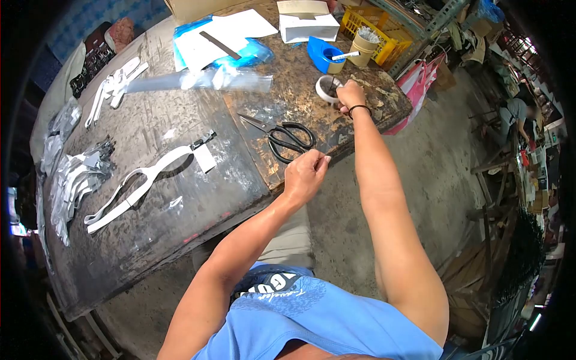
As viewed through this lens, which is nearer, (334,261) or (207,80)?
(207,80)

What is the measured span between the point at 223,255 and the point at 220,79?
0.520m

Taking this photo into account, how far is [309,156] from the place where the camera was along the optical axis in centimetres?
36.1

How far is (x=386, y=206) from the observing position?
11.02 inches

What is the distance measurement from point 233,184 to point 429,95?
216.7cm

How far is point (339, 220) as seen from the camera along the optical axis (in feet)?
4.078

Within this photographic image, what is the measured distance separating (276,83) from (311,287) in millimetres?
544

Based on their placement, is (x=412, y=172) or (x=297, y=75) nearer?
(x=297, y=75)

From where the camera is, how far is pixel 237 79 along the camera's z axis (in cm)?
49.9

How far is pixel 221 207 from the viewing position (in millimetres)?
428

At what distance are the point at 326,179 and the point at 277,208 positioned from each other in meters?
0.986

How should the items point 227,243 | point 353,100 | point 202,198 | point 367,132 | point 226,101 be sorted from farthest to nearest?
point 226,101, point 202,198, point 353,100, point 367,132, point 227,243

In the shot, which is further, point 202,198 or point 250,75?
point 250,75

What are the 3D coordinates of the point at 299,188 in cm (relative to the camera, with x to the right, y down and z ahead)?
(1.9, 1.1, 36.1)

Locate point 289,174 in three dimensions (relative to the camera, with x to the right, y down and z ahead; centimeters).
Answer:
(-0.1, -1.8, 38.0)

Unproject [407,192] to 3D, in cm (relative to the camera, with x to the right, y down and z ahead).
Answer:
(99.6, 7.7, 133.2)

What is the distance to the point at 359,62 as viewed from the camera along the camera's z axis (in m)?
0.517

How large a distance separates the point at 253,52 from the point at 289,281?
26.51 inches

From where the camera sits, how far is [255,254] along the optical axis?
0.330 metres

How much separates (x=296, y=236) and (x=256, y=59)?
0.595 metres

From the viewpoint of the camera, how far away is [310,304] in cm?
24.3

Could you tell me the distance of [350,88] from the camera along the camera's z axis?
41.0 centimetres

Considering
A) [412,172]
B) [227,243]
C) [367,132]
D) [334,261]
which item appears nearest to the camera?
[227,243]
